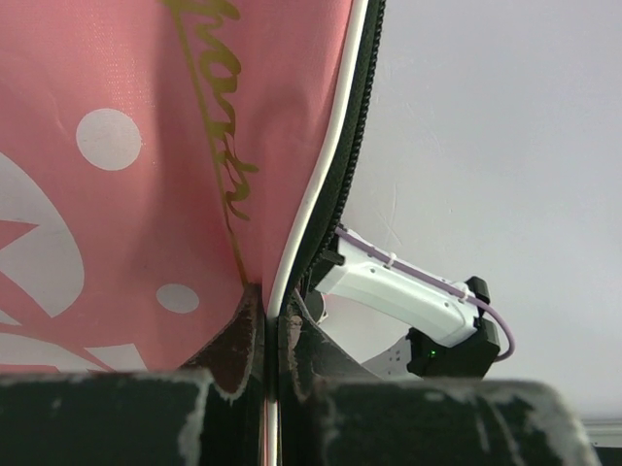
(1) What's the depth to the point at 439,133?
A) 16.3cm
B) 49.3cm
C) 28.4cm
D) 85.8cm
Solution: D)
(2) If I'm looking through this camera, how far away is the pink cover near 103,146?
A) 15.3cm
B) 5.1cm
C) 8.8cm
D) 2.9cm
Solution: A)
(3) Find which of the point at 220,275 and the point at 501,27 lies farther from the camera.
A) the point at 501,27
B) the point at 220,275
Solution: A)
